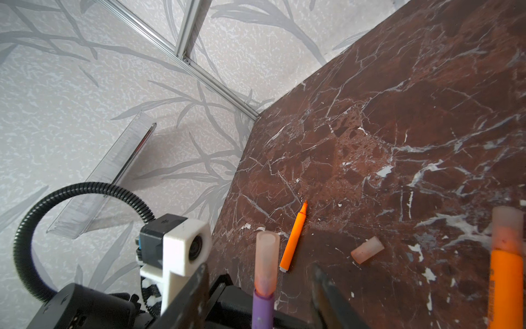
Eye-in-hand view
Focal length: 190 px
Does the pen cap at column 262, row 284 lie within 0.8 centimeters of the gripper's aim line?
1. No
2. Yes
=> 1
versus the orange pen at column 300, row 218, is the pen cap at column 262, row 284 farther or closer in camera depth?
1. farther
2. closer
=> 2
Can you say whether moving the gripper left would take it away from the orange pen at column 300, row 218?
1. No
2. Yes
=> 2
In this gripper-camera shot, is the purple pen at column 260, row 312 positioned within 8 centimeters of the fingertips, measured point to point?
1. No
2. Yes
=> 2
